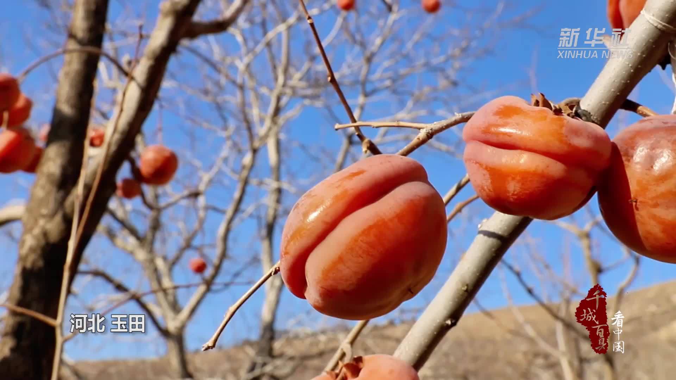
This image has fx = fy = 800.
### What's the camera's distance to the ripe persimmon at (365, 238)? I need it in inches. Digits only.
12.3

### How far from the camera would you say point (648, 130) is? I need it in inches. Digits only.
12.9

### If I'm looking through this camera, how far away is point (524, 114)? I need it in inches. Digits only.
13.2

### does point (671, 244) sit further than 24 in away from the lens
no

